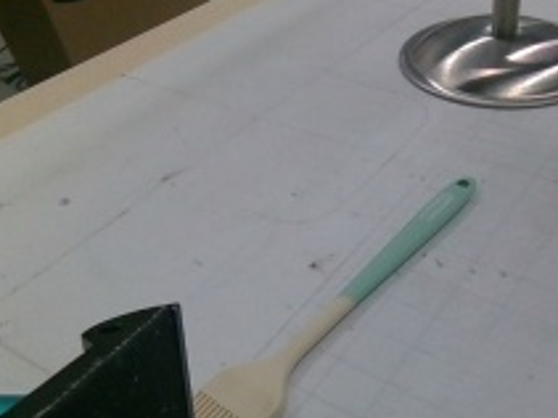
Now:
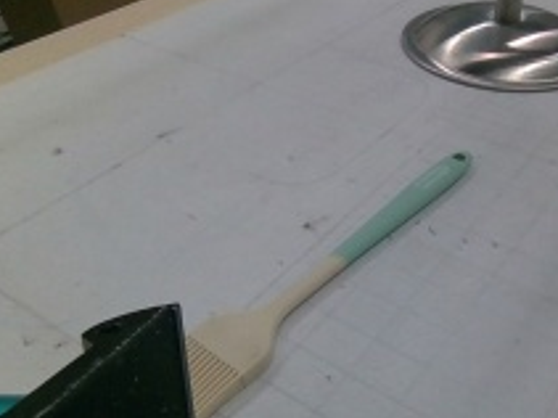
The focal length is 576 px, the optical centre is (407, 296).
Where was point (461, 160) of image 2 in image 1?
[465, 186]
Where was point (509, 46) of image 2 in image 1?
[507, 60]
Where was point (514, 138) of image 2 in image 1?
[517, 159]
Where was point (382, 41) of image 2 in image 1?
[380, 63]
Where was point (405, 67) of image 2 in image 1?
[405, 89]
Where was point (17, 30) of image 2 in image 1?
[23, 63]
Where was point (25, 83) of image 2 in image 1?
[29, 132]
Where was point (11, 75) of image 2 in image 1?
[16, 124]
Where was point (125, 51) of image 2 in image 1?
[126, 92]
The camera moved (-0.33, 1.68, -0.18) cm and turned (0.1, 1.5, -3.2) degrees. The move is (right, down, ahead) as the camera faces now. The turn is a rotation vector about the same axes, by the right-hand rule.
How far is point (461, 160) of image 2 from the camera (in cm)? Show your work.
Same point in image 1: (465, 186)
Lens distortion: small
Corrected for the turn = (465, 186) rotated by (-0.1, -1.5, 3.2) degrees = (456, 190)
Parallax in y = 190 - 160 = 30 px
Pixels from centre = 190 - 296 = -106 px
Depth = (focal length × move down - pixels from centre × move ahead) / parallax = (576 × 1.68 - (-106) × (-0.18)) / 30 = (967.68 - 19.08) / 30 = 948.6 / 30 = 31.6 cm
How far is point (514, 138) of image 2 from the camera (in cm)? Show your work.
Same point in image 1: (517, 159)
Lens distortion: small
Corrected for the turn = (517, 159) rotated by (-0.1, -1.5, 3.2) degrees = (509, 167)
Parallax in y = 167 - 138 = 29 px
Pixels from centre = 167 - 296 = -129 px
Depth = (focal length × move down - pixels from centre × move ahead) / parallax = (576 × 1.68 - (-129) × (-0.18)) / 29 = (967.68 - 23.22) / 29 = 944.46 / 29 = 32.6 cm
